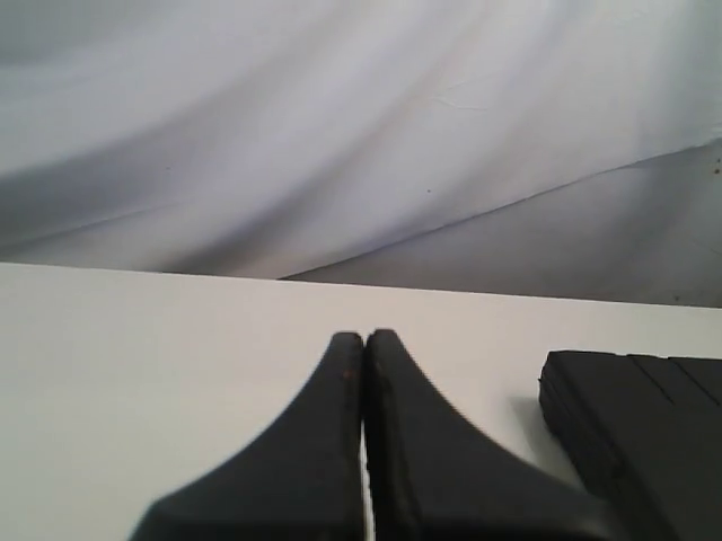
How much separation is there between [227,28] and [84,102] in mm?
241

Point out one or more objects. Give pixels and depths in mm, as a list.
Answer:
- black carrying case (637, 428): 386 mm

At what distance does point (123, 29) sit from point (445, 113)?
0.492 metres

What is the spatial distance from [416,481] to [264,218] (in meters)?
0.882

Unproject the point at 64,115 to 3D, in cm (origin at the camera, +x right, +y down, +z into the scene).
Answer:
(-44.0, -19.5, 83.9)

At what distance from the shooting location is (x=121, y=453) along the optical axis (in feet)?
1.336

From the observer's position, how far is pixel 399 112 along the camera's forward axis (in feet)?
2.917

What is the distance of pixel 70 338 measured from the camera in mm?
544

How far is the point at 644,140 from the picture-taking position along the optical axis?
36.40 inches

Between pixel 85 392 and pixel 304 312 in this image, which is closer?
pixel 85 392

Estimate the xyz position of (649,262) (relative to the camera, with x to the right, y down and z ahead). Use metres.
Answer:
(0.527, 0.030, 1.017)

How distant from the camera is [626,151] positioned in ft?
3.058

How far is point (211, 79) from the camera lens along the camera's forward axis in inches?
32.72

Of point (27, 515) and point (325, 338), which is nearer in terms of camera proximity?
point (27, 515)

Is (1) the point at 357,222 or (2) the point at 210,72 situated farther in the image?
(1) the point at 357,222

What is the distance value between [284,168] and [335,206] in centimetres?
10.9

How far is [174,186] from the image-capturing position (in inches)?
35.19

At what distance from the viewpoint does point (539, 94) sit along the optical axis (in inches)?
35.04
